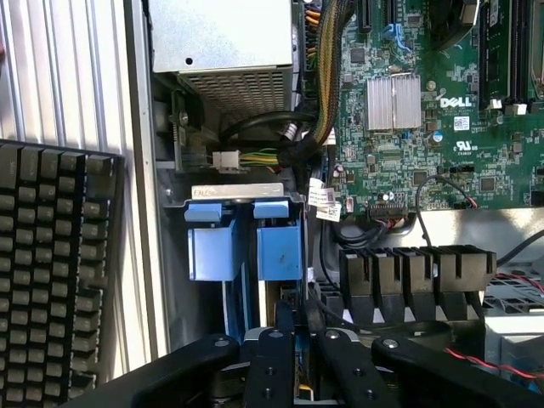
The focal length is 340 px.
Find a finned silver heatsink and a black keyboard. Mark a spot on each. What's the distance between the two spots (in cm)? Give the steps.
Finned silver heatsink: at (393, 97), depth: about 28.0 cm
Black keyboard: at (61, 193), depth: about 29.6 cm
Difference across the image: about 30.1 cm
Depth difference = 29.6 - 28.0 = 1.6 cm
Straight-line distance = sqrt(difference across the image^2 + depth difference^2) = sqrt(30.1^2 + 1.6^2) = 30.1 cm
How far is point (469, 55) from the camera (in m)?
0.281
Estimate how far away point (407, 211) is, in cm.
29.4
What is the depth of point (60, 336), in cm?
30.3
